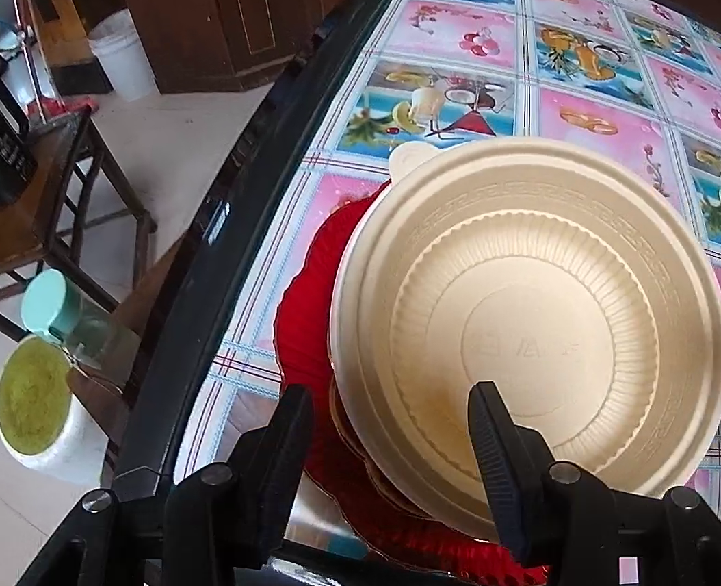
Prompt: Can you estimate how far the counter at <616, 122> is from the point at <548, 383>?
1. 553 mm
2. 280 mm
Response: 2

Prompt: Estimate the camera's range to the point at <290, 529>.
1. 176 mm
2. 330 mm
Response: 1

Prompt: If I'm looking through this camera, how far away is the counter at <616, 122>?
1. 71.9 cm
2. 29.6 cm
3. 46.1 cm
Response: 2

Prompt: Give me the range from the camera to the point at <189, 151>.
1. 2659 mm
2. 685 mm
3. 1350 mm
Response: 3

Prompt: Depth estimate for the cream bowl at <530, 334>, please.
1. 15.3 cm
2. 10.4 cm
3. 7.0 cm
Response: 1

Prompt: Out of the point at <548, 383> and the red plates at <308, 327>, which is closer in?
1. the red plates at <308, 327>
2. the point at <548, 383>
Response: 2

